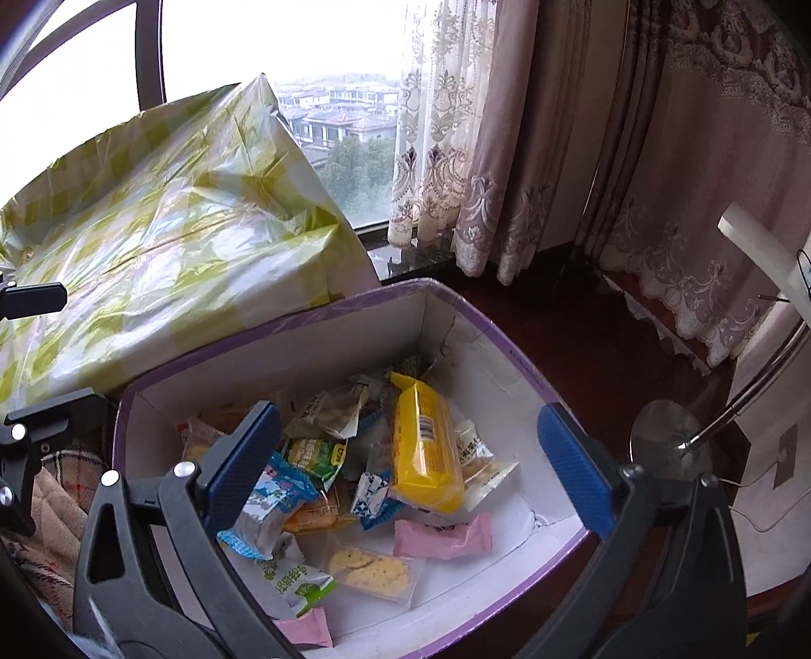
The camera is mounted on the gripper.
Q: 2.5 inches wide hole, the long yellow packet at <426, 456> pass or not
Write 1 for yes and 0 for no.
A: 1
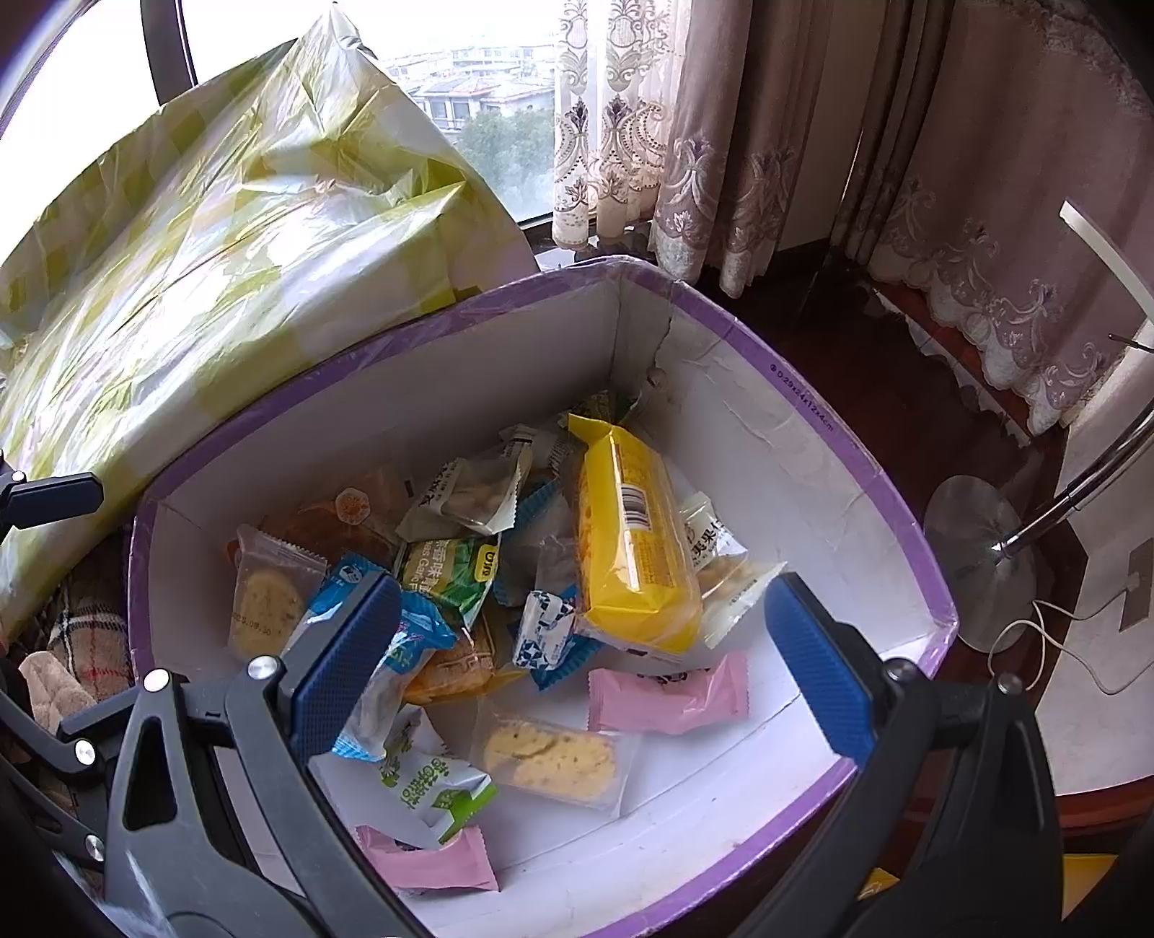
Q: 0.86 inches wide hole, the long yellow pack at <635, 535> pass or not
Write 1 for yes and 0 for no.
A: 0
